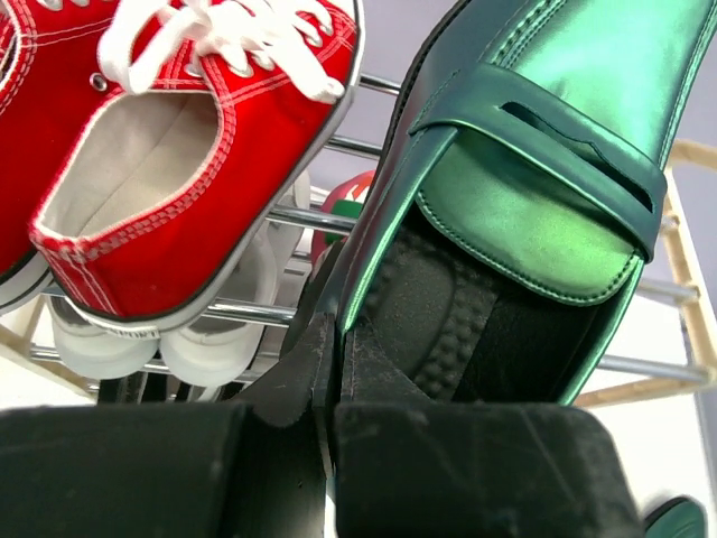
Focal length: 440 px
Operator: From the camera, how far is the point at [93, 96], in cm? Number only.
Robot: 18.0
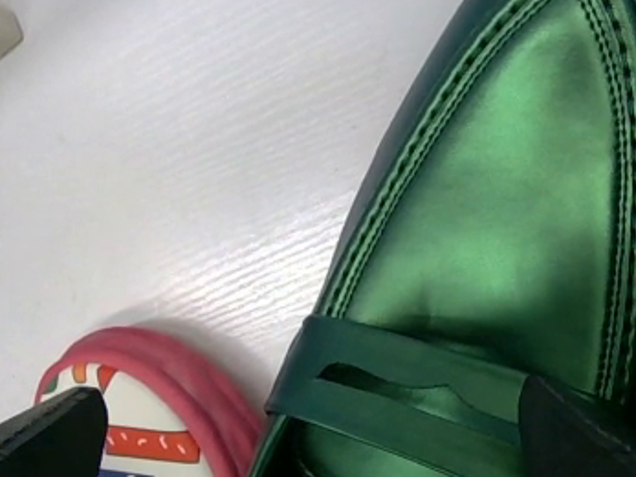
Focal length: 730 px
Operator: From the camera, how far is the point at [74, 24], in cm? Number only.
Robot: 30.4
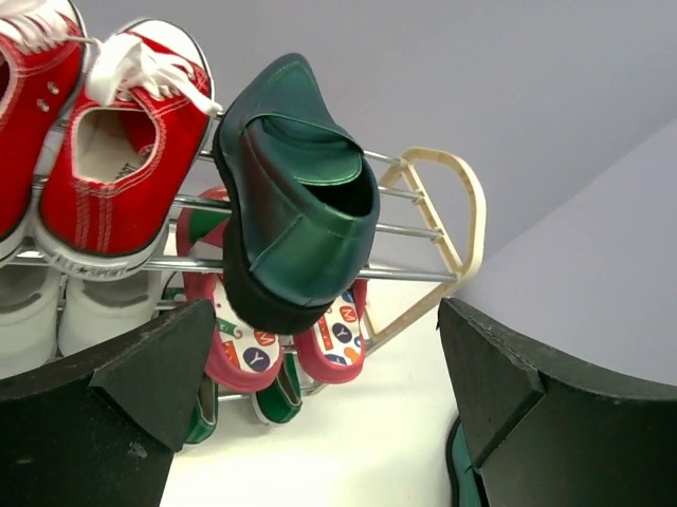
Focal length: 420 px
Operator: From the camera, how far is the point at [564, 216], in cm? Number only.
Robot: 85.4
